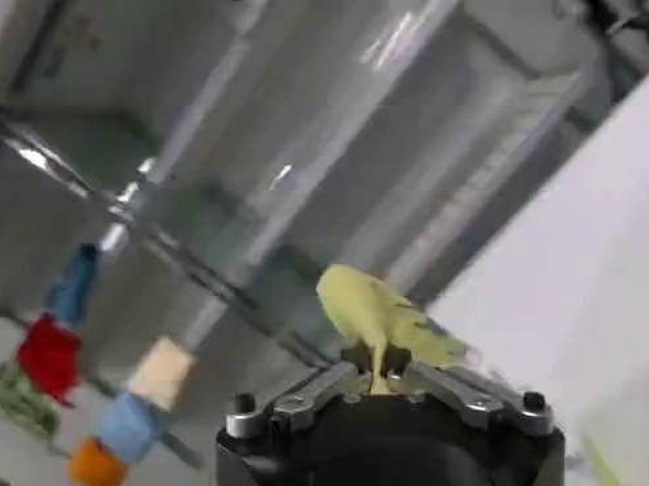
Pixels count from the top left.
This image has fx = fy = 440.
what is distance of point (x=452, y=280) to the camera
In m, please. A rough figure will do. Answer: Roughly 1.49 meters.
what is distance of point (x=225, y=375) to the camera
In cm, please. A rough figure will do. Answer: Roughly 163 centimeters.
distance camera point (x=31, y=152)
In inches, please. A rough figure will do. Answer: Roughly 40 inches.
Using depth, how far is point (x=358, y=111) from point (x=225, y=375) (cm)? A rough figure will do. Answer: Roughly 109 centimeters.
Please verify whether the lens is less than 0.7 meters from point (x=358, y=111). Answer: No.
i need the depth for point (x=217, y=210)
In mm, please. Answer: Roughly 1492 millimeters.
